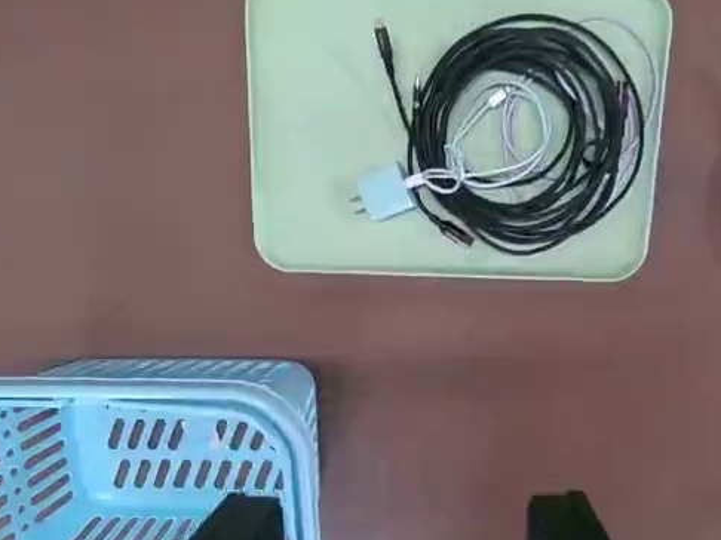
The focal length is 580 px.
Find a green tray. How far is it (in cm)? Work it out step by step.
Pixel: (309, 123)
Edge pixels: (250, 119), (661, 132)
Apparent size = sqrt((661 - 250)**2 + (132 - 119)**2) = 411 px
Real size ~ 37.9 cm
Distance = focal length * real size / apparent size = 580 * 37.9 / 411 = 53.5 cm
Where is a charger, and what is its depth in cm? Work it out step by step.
Pixel: (384, 193)
Edge pixels: (360, 203), (419, 178)
Apparent size = sqrt((419 - 360)**2 + (203 - 178)**2) = 64 px
Real size ~ 6.1 cm
Distance = focal length * real size / apparent size = 580 * 6.1 / 64 = 55.3 cm
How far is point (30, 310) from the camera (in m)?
0.57
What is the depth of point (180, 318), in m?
0.57
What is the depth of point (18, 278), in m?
0.56
